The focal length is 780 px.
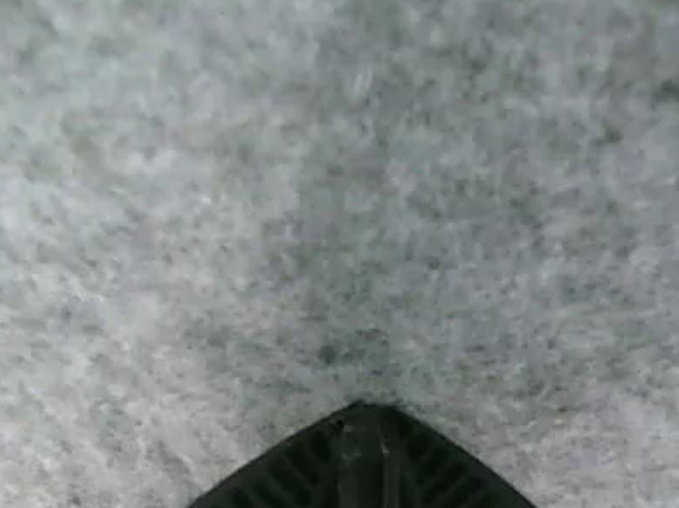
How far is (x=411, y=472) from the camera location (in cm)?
11.3

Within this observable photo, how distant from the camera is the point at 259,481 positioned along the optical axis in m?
0.110

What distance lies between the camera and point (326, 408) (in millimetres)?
148

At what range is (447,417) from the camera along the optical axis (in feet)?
0.471

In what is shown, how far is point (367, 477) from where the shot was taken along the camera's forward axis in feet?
0.389

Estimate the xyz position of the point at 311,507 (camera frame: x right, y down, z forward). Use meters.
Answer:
(-0.004, 0.035, 0.108)

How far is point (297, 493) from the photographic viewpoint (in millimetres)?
110

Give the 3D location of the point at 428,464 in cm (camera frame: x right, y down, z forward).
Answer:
(1.3, 3.1, 11.5)

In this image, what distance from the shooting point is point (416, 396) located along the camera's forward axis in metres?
0.142

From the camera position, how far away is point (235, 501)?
10.6 cm

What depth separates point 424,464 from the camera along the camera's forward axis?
11.5 cm

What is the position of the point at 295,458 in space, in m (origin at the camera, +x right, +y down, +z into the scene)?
(-0.007, 0.031, 0.117)
